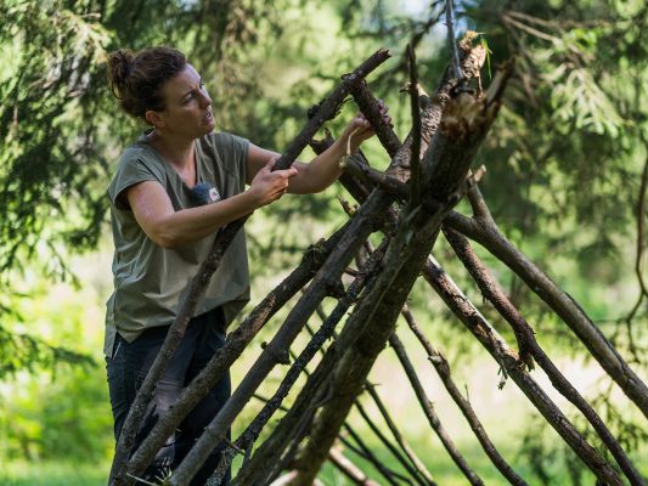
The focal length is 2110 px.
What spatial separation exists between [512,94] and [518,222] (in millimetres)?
1007

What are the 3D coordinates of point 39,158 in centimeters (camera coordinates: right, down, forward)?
(-132, -39, 976)

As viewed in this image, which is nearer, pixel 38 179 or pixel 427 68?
pixel 38 179

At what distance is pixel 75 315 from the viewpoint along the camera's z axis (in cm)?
1853

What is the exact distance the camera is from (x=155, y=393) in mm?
5940

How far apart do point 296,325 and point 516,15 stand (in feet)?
22.9

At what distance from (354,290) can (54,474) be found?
8.76 m

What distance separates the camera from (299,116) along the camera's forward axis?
13235 millimetres

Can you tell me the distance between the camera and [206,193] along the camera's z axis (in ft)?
20.3

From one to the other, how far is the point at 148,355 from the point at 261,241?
8.94 m

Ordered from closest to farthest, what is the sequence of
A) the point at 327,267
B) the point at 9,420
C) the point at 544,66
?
1. the point at 327,267
2. the point at 544,66
3. the point at 9,420

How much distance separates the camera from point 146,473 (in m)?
6.05

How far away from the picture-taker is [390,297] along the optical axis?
15.0ft

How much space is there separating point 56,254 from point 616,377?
5.68m

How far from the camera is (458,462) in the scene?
6658mm

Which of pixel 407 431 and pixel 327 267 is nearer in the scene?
pixel 327 267

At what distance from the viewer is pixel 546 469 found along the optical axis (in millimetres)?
13391

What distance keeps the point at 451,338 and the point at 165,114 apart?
817 centimetres

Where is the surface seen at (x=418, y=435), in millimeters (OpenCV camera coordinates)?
(916, 1862, 20339)

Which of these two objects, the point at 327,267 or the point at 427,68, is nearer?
the point at 327,267

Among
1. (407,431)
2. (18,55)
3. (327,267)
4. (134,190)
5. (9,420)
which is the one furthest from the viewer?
(407,431)

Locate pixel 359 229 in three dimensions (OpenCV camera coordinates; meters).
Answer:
(0.08, -0.03, 4.92)

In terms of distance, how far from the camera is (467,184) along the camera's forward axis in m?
4.44
